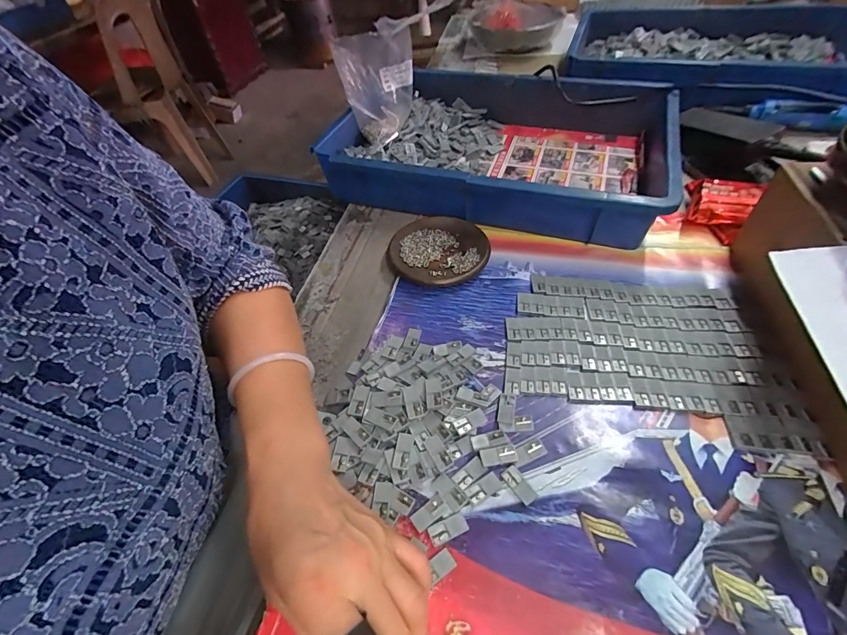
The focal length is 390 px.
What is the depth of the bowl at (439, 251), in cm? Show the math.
Opposite edges: (387, 251), (491, 251)
Actual span ≈ 12.2 cm
Apparent span = 491 - 387 = 104 px
Depth = focal length × actual span / apparent span = 390 × 12.2 / 104 = 45.8 cm
